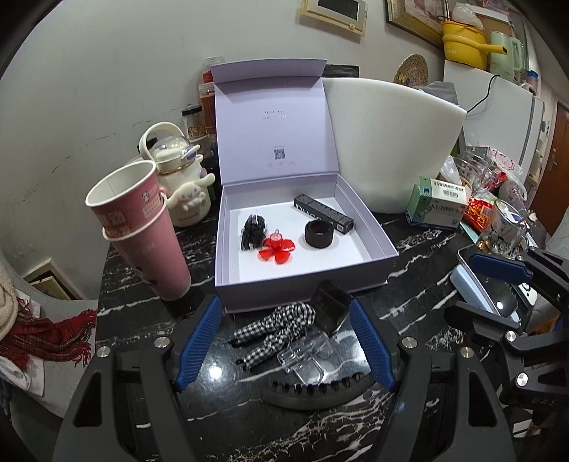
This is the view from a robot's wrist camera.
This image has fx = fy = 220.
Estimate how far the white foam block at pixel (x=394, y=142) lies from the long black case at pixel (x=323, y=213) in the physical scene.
My estimate is 7.0 in.
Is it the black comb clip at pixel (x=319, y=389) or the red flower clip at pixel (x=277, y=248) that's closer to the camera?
That would be the black comb clip.
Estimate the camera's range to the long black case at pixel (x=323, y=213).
Its depth is about 14.4 in.
